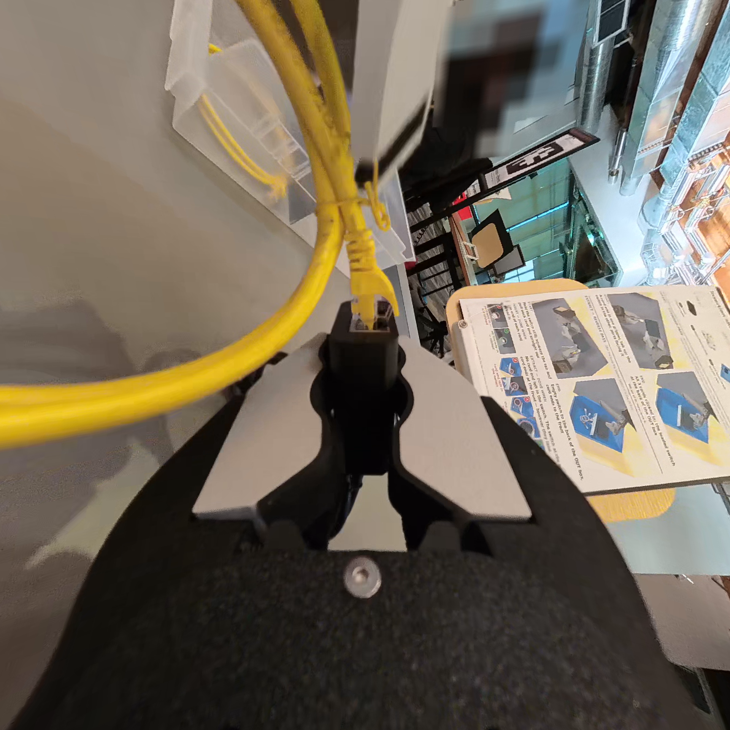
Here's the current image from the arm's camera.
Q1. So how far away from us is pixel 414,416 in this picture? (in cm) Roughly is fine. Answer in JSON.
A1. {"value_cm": 9}

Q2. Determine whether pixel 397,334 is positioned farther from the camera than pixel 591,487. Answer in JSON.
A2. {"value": false}

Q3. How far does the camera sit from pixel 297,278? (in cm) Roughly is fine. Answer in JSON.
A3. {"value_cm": 35}

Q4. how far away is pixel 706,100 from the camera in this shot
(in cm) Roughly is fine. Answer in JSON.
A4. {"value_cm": 266}

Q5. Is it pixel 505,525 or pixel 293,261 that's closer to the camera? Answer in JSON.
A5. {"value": "pixel 505,525"}

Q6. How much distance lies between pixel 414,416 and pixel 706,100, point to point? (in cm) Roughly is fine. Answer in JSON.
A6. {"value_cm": 455}

